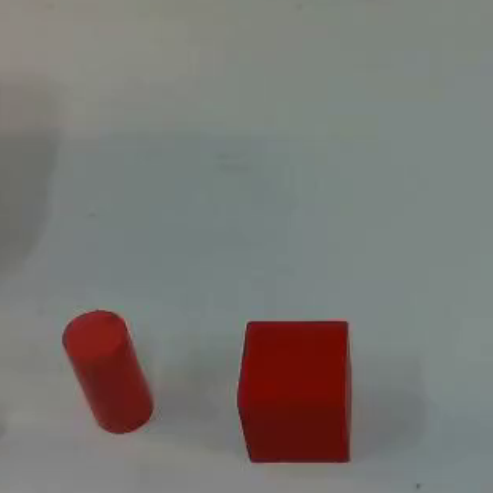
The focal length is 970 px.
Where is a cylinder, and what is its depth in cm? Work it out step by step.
Position in the image: (96, 337)
Opposite edges: (80, 382), (137, 362)
Size in pixels = sqrt((137 - 80)^2 + (382 - 362)^2) = 60 px
Physical size: about 2.6 cm
Distance from the camera = focal length * physical size / size in pixels = 970 * 2.6 / 60 = 42.0 cm
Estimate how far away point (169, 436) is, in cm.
46.8
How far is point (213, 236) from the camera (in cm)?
55.7
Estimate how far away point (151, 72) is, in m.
0.666
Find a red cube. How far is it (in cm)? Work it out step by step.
Position in the image: (295, 369)
Opposite edges: (293, 322), (293, 461)
Size in pixels = 461 - 322 = 139 px
Physical size: about 6.6 cm
Distance from the camera = focal length * physical size / size in pixels = 970 * 6.6 / 139 = 46.1 cm
